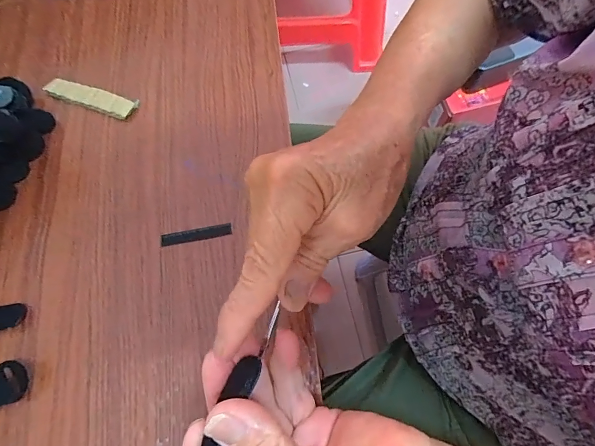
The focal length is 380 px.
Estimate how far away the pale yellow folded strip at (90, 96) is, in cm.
33.5
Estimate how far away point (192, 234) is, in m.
0.292
